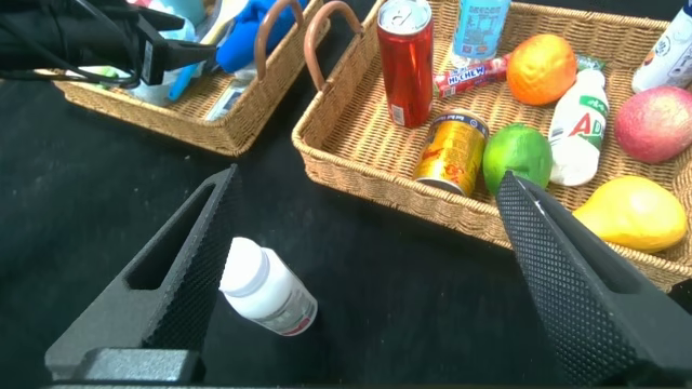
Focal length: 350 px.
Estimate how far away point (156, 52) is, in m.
0.33
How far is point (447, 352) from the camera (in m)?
0.33
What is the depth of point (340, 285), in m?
0.38
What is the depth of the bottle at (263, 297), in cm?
27.7
